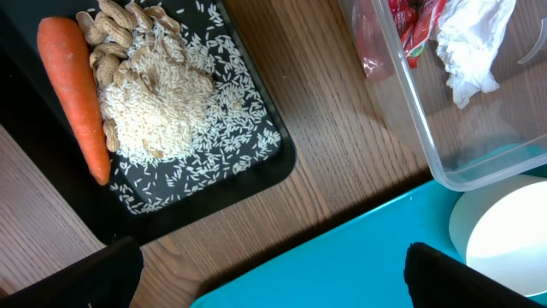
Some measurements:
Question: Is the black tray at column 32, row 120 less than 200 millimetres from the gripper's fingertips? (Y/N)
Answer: N

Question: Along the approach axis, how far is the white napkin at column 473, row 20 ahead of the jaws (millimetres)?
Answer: about 155 millimetres

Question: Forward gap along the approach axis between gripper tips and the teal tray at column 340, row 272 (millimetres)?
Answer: about 146 millimetres

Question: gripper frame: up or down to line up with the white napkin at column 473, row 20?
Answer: up

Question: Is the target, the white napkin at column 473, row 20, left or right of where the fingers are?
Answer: right

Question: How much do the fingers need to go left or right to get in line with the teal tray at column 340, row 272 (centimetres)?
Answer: right: 7.3 centimetres

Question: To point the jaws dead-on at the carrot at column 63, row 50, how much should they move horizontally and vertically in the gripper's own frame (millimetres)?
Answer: left: 152 millimetres, up: 52 millimetres

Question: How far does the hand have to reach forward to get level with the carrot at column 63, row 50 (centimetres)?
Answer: about 14.0 centimetres

